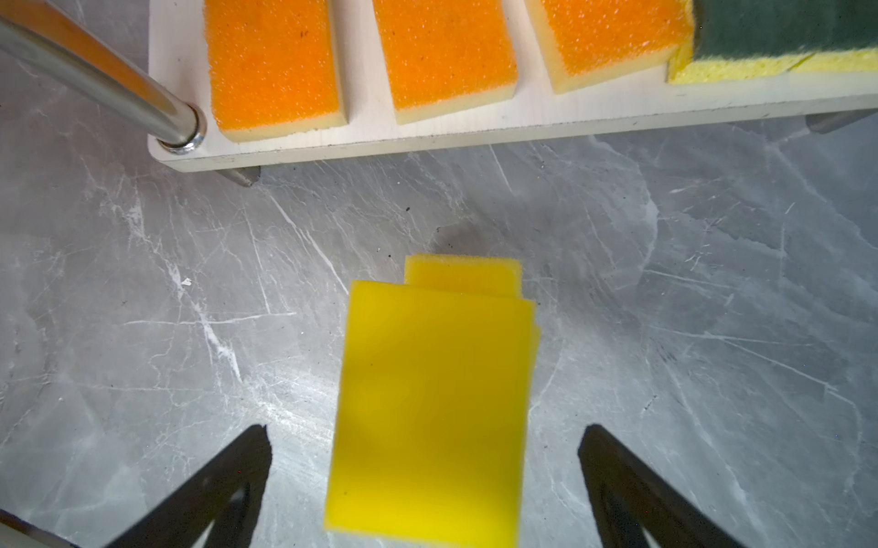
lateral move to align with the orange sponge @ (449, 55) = right 0.9 cm
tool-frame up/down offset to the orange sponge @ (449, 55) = up 11.0 cm
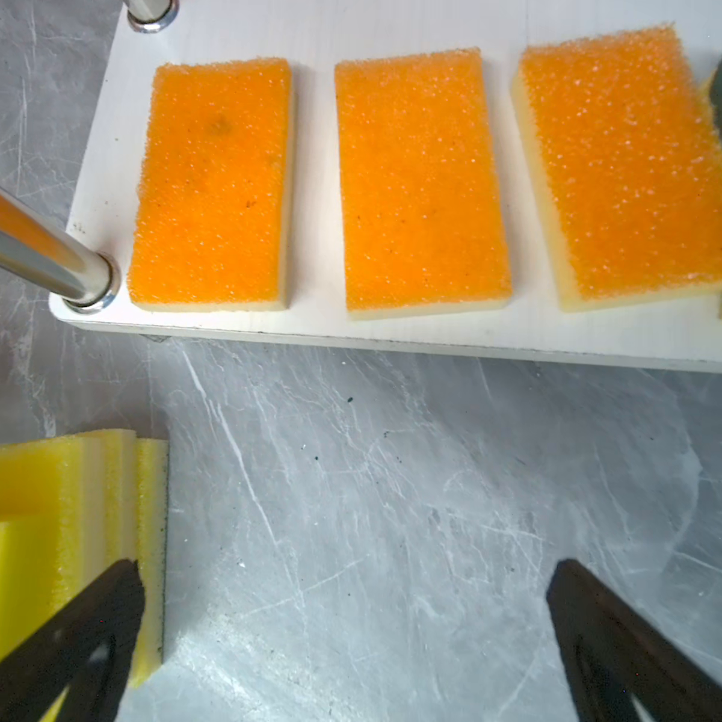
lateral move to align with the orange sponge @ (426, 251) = right 3.0 cm
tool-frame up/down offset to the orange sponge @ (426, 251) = up 4.8 cm
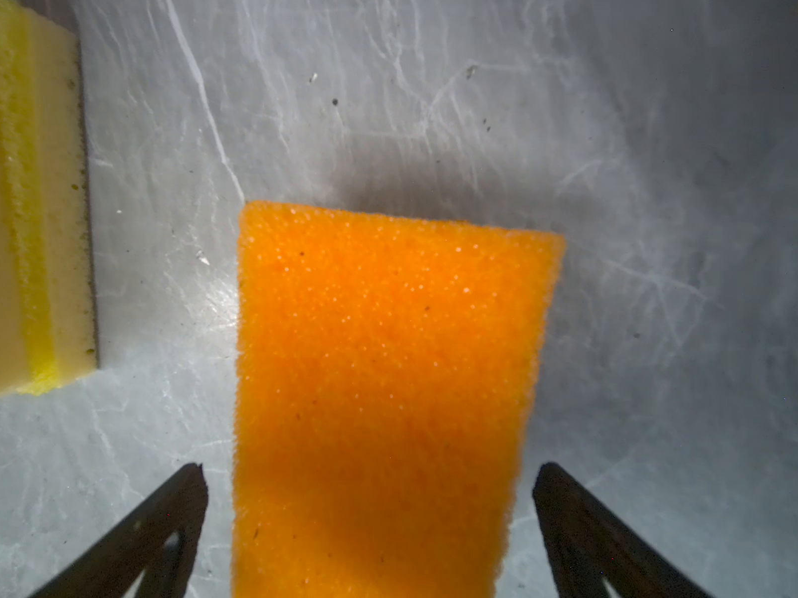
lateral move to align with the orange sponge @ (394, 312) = right 0.3 cm
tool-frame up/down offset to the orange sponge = up 5.1 cm
